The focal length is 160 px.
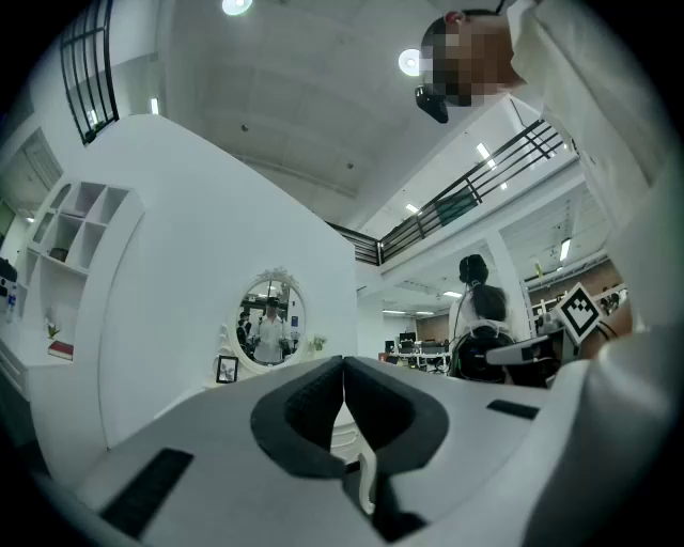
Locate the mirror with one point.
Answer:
(270, 319)

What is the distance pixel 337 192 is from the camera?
198.74 inches

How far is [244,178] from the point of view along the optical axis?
1268mm

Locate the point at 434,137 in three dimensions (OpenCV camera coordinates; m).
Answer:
(2.157, -3.165, 2.705)

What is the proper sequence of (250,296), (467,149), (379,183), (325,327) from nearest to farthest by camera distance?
(250,296)
(325,327)
(467,149)
(379,183)

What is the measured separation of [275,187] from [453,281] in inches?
189.90

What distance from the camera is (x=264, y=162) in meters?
4.082

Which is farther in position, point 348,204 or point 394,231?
point 348,204

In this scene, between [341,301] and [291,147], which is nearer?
[341,301]

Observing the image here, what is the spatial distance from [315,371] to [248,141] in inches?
225.56

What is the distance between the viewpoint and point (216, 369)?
71.8 centimetres

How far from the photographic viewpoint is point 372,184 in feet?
15.302

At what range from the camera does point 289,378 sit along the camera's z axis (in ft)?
0.230

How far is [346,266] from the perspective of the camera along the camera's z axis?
1489 millimetres

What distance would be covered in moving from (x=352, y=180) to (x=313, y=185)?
1.269 meters

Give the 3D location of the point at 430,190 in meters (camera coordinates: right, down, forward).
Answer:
(2.793, -2.627, 4.303)

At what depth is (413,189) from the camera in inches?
173.79

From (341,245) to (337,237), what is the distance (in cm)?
8.8
